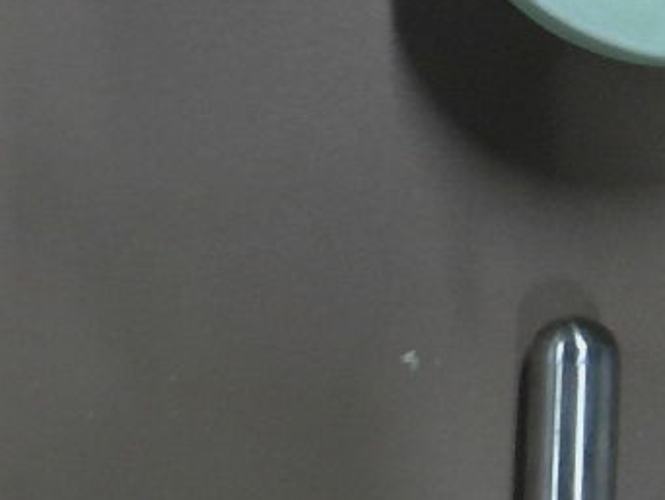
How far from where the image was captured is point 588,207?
10.49 inches

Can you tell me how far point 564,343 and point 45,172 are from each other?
0.528 ft

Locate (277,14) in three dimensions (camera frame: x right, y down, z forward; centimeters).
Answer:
(-1.7, -7.1, 27.2)

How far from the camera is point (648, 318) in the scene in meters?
0.264

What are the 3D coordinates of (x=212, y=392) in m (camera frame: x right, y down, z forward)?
(-0.036, 0.043, 0.268)

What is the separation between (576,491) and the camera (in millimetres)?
245

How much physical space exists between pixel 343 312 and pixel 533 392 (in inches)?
2.34

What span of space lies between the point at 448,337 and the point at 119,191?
0.108m

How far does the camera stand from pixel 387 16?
0.889 feet

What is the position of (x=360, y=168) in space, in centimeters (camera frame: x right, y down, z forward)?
(0.8, -2.4, 26.9)

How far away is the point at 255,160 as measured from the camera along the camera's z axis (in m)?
0.271

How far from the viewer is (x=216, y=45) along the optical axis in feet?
0.895

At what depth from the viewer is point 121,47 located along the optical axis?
0.274 metres

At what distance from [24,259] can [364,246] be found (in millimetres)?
104

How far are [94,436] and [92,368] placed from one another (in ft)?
0.068

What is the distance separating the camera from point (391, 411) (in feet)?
0.871

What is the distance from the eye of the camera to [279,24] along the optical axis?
0.893ft
